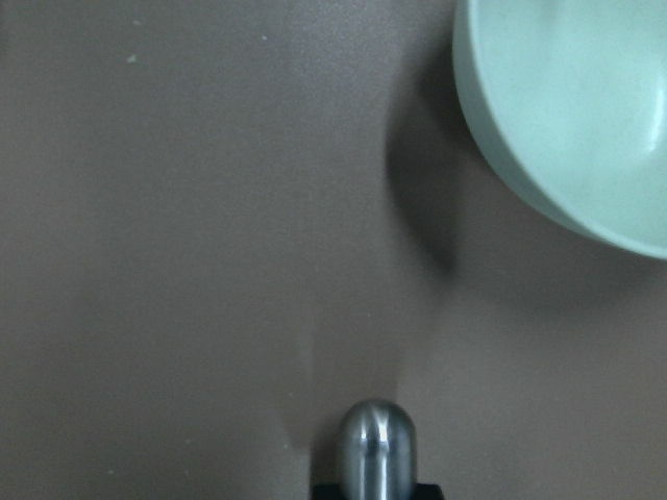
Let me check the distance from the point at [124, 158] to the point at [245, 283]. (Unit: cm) 6cm
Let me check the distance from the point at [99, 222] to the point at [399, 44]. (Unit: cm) 13cm
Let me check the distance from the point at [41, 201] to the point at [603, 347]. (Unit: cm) 22cm
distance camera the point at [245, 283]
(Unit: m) 0.17m
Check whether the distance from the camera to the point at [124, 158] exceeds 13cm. Yes
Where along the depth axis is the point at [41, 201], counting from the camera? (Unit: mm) 164mm
